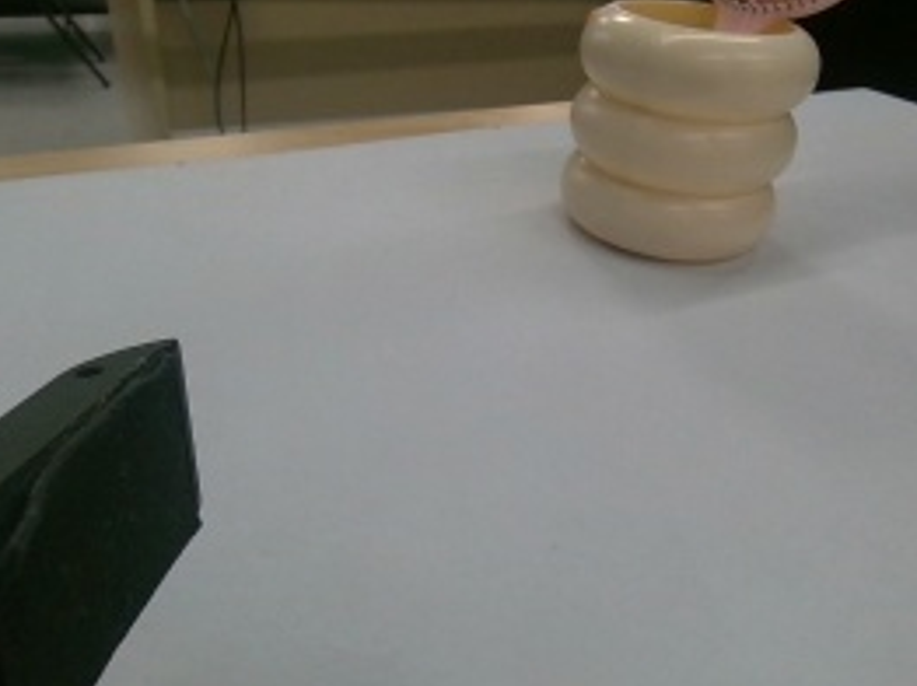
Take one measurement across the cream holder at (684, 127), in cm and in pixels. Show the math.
True size: about 9.8 cm
Edges: (574, 107), (792, 155)
Apparent size = sqrt((792 - 574)^2 + (155 - 107)^2) = 223 px
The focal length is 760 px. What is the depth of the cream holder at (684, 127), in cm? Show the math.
Depth = focal length * true size / apparent size = 760 * 9.8 / 223 = 33.4 cm
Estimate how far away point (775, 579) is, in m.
0.20
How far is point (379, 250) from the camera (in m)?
0.34
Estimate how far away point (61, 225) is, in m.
0.34
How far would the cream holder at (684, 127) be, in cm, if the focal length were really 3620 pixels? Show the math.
Depth = focal length * true size / apparent size = 3620 * 9.8 / 223 = 159.1 cm
